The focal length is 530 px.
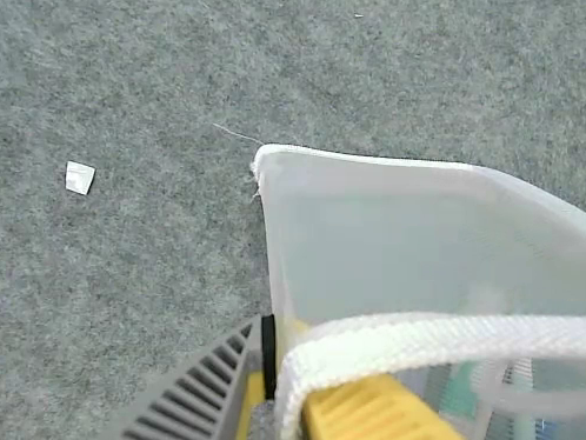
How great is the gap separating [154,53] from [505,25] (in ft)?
0.660

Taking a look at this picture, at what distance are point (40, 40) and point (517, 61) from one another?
26.0cm

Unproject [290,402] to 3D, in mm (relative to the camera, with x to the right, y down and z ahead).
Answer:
(-1, 35, 103)

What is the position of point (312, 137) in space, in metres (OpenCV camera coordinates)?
(0.011, -0.045, 0.291)

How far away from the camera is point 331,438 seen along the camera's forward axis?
9.0cm

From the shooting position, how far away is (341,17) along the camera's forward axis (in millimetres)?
300

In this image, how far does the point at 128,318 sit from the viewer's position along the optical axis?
0.269 m

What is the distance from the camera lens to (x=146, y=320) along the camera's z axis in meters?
0.270

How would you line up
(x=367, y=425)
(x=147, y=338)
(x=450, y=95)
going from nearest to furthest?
(x=367, y=425)
(x=147, y=338)
(x=450, y=95)

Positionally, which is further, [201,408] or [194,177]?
[194,177]

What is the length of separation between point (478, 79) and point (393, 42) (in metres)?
0.054

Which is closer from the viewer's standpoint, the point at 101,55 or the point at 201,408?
the point at 201,408

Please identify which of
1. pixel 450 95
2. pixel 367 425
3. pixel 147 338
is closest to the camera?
pixel 367 425

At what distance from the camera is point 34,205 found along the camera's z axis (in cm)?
26.7

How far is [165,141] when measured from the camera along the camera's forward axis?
279 millimetres

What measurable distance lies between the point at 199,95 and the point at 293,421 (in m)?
0.214

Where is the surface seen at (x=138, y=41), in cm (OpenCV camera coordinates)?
(-7.9, -9.2, 28.2)

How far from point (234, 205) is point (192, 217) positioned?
23 millimetres

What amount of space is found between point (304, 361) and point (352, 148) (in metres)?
0.204

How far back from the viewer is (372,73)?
0.983 ft

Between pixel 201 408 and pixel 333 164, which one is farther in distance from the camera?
pixel 333 164

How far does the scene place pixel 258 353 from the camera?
0.119m

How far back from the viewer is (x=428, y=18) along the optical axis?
308 millimetres
